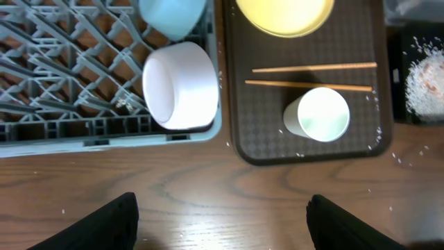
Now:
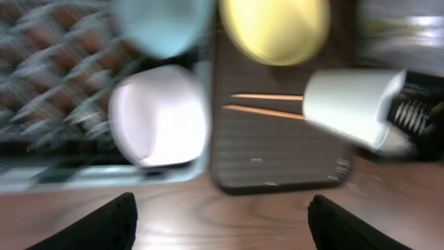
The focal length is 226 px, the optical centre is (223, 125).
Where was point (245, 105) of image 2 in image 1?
[264, 79]
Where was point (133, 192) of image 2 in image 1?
[168, 166]
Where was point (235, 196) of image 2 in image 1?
[264, 166]
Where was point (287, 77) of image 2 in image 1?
[303, 48]
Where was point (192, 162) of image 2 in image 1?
[210, 124]
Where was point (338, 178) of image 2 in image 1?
[376, 148]
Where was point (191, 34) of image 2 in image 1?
[197, 10]
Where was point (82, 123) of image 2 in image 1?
[121, 107]
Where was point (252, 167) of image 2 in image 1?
[278, 139]
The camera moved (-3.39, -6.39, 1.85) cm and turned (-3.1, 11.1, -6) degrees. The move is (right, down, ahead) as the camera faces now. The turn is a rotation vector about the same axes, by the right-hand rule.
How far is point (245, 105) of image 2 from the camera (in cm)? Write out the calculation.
Match in image 1: (264, 79)
Lens distortion: small
With the camera's turn undone = (264, 79) rotated by (3.1, -11.1, 6) degrees = (225, 69)
Disparity in y = 69 - 105 = -36 px
Pixels from centre = 69 - 125 = -56 px
Depth = (focal length * move down - pixels from centre * move ahead) / disparity = (226 * (-6.39) - (-56) * 1.85) / (-36) = (-1444.14 - (-103.6)) / (-36) = -1340.54 / (-36) = 37.2 cm
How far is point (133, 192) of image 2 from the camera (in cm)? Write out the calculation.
Match in image 1: (168, 166)
Lens distortion: small
With the camera's turn undone = (168, 166) rotated by (3.1, -11.1, 6) degrees = (116, 147)
Disparity in y = 147 - 192 = -45 px
Pixels from centre = 147 - 125 = 22 px
Depth = (focal length * move down - pixels from centre * move ahead) / disparity = (226 * (-6.39) - 22 * 1.85) / (-45) = (-1444.14 - 40.7) / (-45) = -1484.84 / (-45) = 33.0 cm
